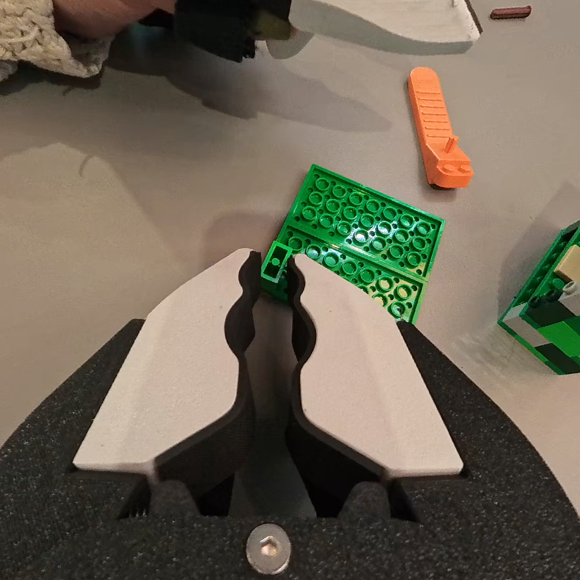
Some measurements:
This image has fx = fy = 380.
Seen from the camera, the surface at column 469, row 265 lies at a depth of 17.4 cm.
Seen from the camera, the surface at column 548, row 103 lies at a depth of 21.5 cm.
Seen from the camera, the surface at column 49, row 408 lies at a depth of 7.0 cm.
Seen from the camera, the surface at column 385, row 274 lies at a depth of 15.8 cm.
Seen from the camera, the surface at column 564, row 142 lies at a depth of 20.7 cm.
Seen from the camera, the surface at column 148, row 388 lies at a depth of 7.5 cm.
